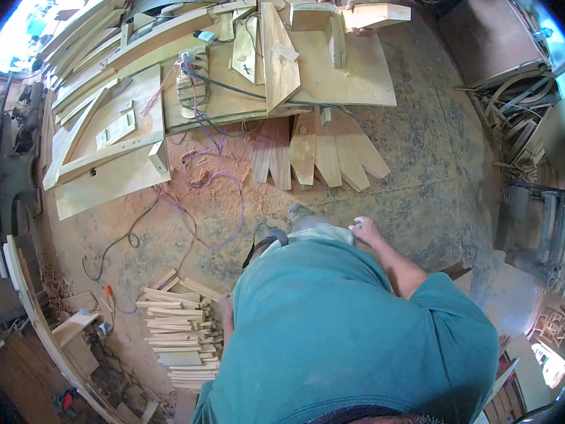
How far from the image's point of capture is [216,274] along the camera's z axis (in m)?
1.42

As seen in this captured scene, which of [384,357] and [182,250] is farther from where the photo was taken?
[182,250]

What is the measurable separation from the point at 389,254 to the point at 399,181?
1.06 metres

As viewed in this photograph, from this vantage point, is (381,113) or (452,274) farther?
(452,274)

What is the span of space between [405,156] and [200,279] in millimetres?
1719

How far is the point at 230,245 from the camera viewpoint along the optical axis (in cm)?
141.1

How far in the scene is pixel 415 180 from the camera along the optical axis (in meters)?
1.35

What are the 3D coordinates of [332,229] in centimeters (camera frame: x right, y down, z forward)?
(14.2, 5.1, 61.1)

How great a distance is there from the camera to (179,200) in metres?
1.38

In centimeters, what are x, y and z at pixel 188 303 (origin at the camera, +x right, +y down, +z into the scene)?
(-66.8, 64.8, 133.8)

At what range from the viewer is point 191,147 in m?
1.35

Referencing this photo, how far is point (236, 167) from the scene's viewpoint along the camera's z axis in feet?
4.44

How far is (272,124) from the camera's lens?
3.518 feet

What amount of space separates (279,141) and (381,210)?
840 mm

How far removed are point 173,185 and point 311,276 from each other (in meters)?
1.35

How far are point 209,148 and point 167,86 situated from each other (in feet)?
2.66

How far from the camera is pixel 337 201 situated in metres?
1.38

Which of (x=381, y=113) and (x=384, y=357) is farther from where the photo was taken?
(x=381, y=113)

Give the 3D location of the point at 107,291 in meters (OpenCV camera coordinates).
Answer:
(-1.672, 0.755, 1.462)

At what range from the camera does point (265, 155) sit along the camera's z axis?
1.09 m

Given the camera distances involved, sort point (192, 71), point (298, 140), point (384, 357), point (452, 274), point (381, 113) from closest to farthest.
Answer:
point (384, 357) → point (192, 71) → point (298, 140) → point (381, 113) → point (452, 274)

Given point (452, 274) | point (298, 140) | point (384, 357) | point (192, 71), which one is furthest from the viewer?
point (452, 274)

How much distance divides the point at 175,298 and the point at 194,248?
16.58 inches
